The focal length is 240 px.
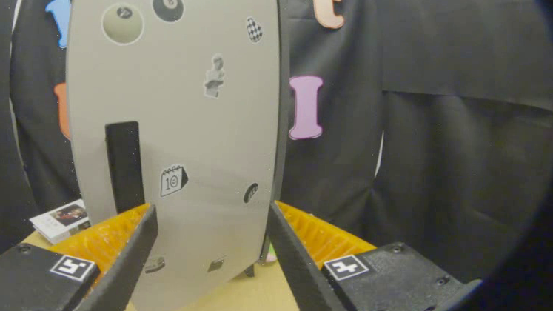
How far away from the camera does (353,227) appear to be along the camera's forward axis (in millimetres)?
1442

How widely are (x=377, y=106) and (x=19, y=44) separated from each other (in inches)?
73.90

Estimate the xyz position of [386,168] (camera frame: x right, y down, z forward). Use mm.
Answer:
(625, 103, 1272)

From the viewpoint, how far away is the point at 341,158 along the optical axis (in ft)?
4.01

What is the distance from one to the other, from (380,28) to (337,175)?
3.018 feet

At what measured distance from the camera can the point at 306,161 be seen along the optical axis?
1173 mm

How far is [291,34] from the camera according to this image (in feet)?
3.15

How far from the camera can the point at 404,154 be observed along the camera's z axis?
1149 millimetres

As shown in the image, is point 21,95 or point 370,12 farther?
point 370,12

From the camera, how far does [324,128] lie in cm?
114.2

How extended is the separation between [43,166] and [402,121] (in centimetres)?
187.4

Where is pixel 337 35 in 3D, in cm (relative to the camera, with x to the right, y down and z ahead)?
(33.6, -62.4, 101.3)

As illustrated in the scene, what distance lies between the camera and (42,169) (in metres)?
0.82

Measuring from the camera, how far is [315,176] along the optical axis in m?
1.22

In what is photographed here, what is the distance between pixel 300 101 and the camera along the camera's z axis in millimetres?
1062

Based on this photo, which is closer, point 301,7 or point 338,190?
point 301,7

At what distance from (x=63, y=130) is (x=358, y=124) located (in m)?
1.45

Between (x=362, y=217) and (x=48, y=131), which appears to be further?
(x=362, y=217)

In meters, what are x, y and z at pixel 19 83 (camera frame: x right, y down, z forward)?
(-1.195, -0.353, 0.607)

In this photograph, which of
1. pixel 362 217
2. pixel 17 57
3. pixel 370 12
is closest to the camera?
pixel 17 57

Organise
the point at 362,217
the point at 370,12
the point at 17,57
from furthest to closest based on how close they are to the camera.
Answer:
1. the point at 362,217
2. the point at 370,12
3. the point at 17,57

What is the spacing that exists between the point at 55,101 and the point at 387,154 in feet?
5.64

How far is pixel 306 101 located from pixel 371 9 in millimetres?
726
